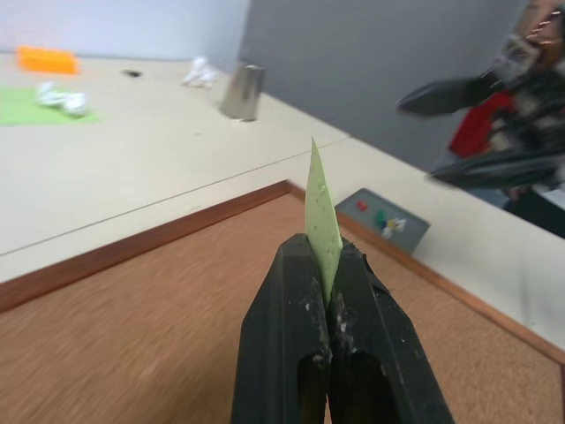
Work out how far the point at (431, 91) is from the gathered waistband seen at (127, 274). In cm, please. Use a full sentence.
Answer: I can't see the gathered waistband here.
At which pixel can you see the small grey tray, and how far away, in cm?
Answer: (381, 219), 39.3 cm
